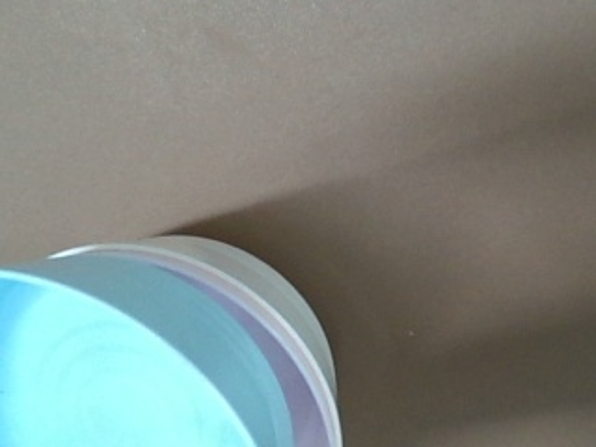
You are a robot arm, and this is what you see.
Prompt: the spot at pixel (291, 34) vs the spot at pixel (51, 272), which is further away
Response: the spot at pixel (291, 34)

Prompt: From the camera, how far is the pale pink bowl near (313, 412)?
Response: about 19.8 centimetres

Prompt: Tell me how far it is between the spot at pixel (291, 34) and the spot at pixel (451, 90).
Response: about 5.1 centimetres

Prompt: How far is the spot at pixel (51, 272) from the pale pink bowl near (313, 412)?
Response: about 8.4 centimetres

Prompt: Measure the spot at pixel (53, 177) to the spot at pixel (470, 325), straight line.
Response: about 15.0 centimetres

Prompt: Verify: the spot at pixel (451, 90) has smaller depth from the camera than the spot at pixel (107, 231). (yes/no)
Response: yes

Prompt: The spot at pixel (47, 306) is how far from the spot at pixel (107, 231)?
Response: about 6.2 centimetres

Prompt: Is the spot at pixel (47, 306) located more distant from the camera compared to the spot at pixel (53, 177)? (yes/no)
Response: no

